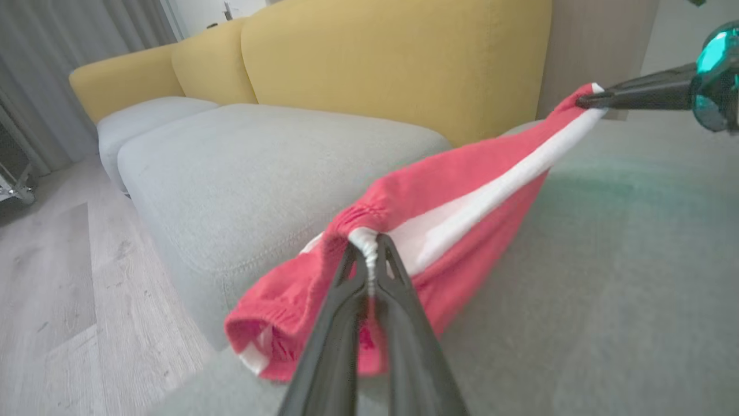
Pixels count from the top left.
Q1. Kindly provide the distance between the point at (185, 49) and the point at (215, 36).
(A) 1.651m (B) 3.061m (C) 0.480m (D) 0.890m
A1. (C) 0.480m

Q2. Of the point at (533, 18) and the point at (215, 36), which lies nearer to the camera?
(A) the point at (215, 36) (B) the point at (533, 18)
A2. (B) the point at (533, 18)

Q3. From this vantage point, how far off is the point at (269, 210)?
(A) 0.688m (B) 0.411m
A3. (B) 0.411m

Q4. Which sits closer to the camera, the point at (637, 364) or the point at (124, 325), in this frame?
(A) the point at (637, 364) (B) the point at (124, 325)
A4. (A) the point at (637, 364)

Q5. Of the point at (640, 222) and the point at (185, 49), which one is farther from the camera?
(A) the point at (185, 49) (B) the point at (640, 222)
A5. (A) the point at (185, 49)

Q6. how far the point at (124, 325) from the point at (637, 364)
(A) 1.611m (B) 1.014m
A6. (B) 1.014m

